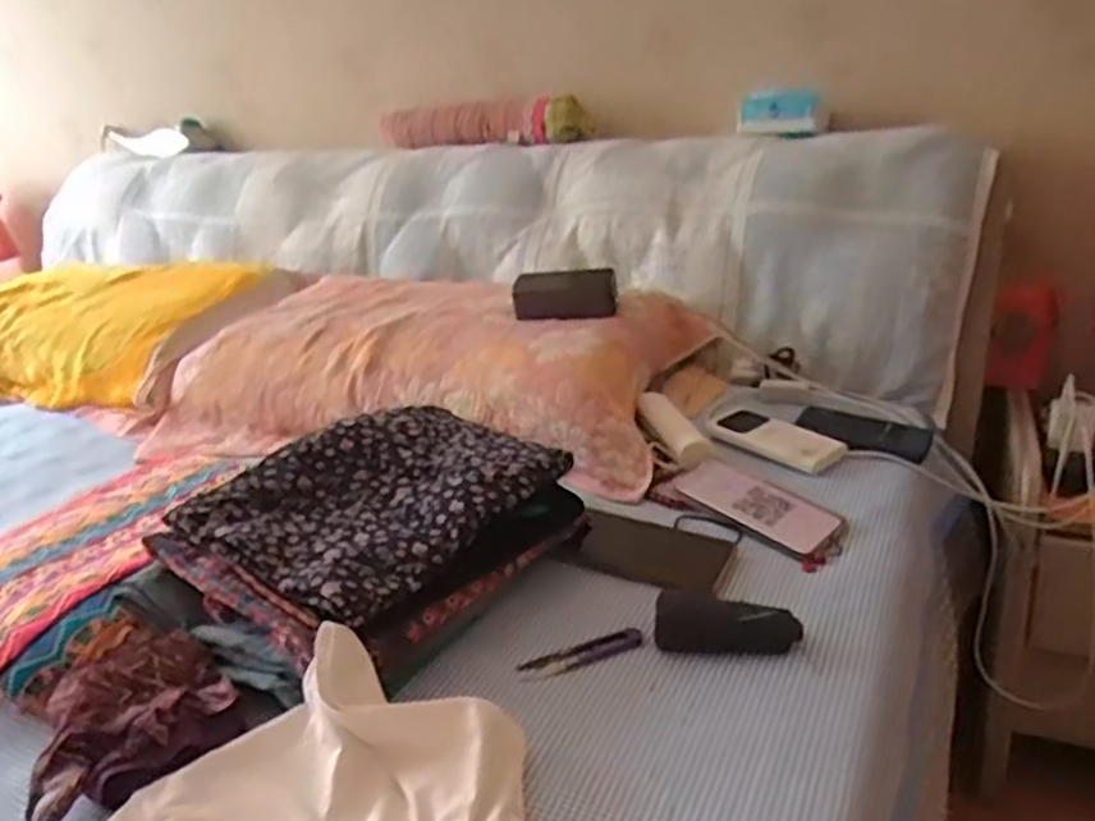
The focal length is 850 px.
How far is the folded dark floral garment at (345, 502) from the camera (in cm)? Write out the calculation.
Endpoints: (166, 520), (573, 460)
Physical span ≈ 34.9 cm
Span in pixels = sqrt((573 - 166)^2 + (520 - 460)^2) = 411 px
Distance from the camera = focal length * physical span / span in pixels = 850 * 34.9 / 411 = 72.2 cm
